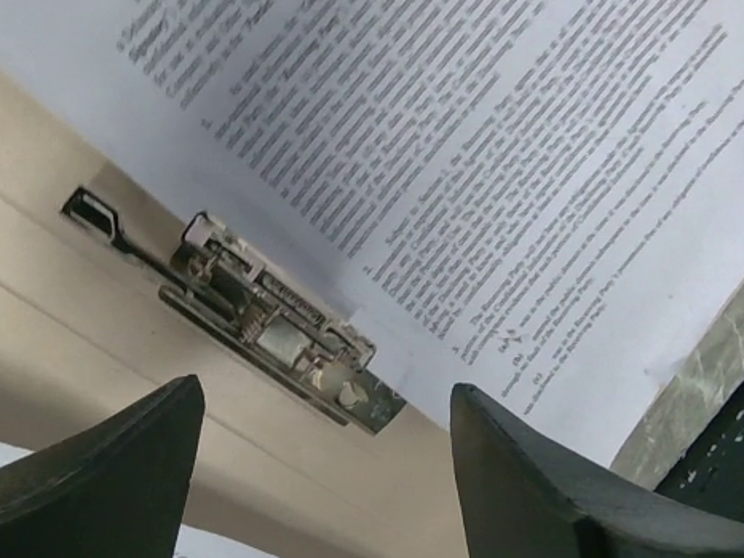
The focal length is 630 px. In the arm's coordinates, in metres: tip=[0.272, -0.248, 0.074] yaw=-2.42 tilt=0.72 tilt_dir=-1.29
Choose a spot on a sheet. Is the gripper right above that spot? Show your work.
Sheet: at (529, 149)
Where the gripper would land: (265, 333)
Gap right in the picture: about 0.097 m
Gap up in the picture: about 0.060 m
Picture right, in the arm's axes = (cos(yaw), sin(yaw)) = (cos(-2.42), sin(-2.42)) = (-0.751, -0.661)
Picture up, in the arm's axes = (-sin(yaw), cos(yaw)) = (0.661, -0.751)
Move = gap right * picture right + gap up * picture up = 0.097 * (-0.751, -0.661) + 0.060 * (0.661, -0.751) = (-0.033, -0.109) m
New position = tip + move = (0.272, -0.248) + (-0.033, -0.109) = (0.239, -0.357) m
Length of the move = sqrt((-0.033)^2 + (-0.109)^2) = 0.114 m
Lined up (within 0.02 m)? 0.114 >= 0.02, so no
